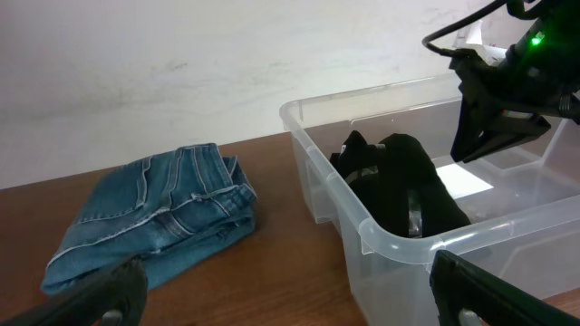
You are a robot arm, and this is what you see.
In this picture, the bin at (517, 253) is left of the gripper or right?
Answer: Right
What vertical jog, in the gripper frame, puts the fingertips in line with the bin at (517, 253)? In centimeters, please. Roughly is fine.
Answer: 7 centimeters down
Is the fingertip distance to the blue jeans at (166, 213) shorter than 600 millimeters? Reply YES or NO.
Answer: YES
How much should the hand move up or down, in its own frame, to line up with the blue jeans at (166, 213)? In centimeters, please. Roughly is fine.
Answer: 11 centimeters down
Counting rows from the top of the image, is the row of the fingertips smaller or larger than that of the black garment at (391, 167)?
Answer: Larger
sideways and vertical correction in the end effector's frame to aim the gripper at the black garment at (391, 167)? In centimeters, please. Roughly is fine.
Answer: 12 centimeters to the right; 8 centimeters down
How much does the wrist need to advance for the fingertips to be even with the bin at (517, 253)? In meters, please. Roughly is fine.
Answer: 0.08 meters
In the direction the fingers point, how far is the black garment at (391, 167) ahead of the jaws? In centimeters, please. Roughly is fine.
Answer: 23 centimeters
